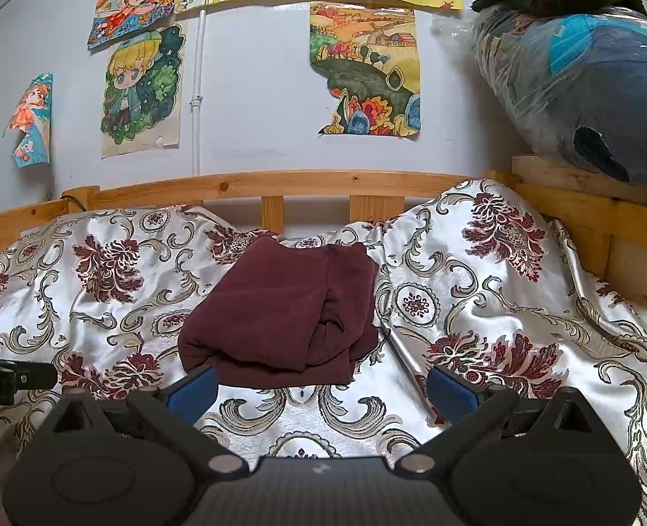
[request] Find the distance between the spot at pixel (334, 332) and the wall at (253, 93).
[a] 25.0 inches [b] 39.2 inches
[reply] a
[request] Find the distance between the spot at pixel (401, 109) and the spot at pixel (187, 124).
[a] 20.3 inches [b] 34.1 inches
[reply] a
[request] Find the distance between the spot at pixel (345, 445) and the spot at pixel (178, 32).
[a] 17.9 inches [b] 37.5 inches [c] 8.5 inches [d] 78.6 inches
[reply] b
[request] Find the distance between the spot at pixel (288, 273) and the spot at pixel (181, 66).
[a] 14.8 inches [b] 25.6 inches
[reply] b
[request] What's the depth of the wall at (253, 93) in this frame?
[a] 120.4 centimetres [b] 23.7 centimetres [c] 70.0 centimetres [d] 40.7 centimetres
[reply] c
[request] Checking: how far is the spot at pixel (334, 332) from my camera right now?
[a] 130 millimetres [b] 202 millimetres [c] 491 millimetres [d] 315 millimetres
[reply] d
